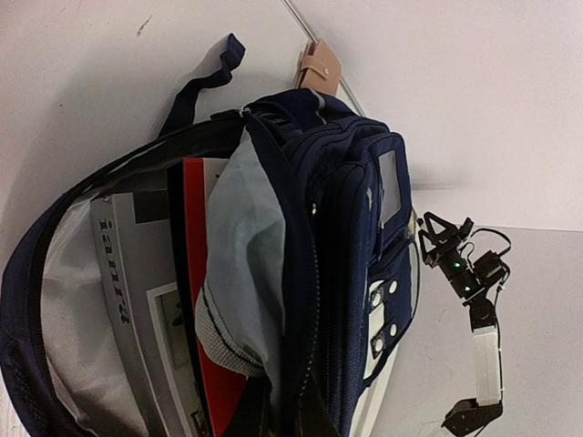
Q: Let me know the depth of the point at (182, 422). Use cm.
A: 17.3
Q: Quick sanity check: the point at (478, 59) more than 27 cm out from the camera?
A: yep
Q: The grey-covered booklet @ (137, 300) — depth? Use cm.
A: 15.5
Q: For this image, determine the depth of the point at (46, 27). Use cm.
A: 14.9
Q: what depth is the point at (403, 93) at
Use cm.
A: 50.3
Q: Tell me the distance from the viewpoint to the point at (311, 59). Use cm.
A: 37.6
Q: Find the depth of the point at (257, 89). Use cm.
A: 32.6
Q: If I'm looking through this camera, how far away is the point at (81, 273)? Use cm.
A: 18.5
